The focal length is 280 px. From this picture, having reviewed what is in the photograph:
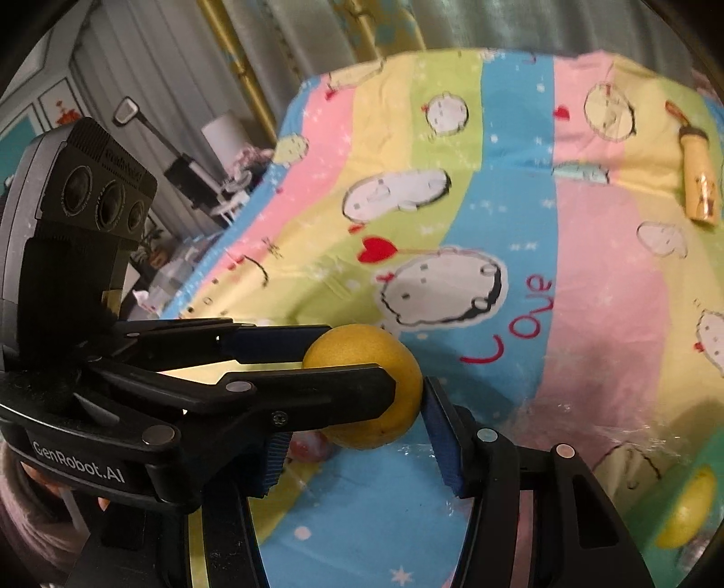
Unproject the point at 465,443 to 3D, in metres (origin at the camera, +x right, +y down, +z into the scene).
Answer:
(0.030, 0.038, 0.069)

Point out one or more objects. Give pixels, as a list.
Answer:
- green plate (652, 520)

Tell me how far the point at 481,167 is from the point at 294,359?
1.319 ft

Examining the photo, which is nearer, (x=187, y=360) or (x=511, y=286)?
(x=187, y=360)

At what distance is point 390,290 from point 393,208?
151 millimetres

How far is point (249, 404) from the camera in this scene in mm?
61

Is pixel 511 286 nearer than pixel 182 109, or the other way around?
pixel 511 286

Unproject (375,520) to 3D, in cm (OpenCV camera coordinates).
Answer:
(1.0, 13.6, 14.3)

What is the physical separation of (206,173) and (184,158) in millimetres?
145

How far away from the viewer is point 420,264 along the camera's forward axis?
25.6cm

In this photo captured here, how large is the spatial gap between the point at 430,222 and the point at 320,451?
259 millimetres

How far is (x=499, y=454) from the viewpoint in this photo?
0.208ft

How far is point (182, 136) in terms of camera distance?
108.6 centimetres

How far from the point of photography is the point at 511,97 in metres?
0.284

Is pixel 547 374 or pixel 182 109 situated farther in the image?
pixel 182 109

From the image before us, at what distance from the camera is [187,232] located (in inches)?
72.21

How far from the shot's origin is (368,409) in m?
0.082

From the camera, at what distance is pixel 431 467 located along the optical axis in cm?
15.5
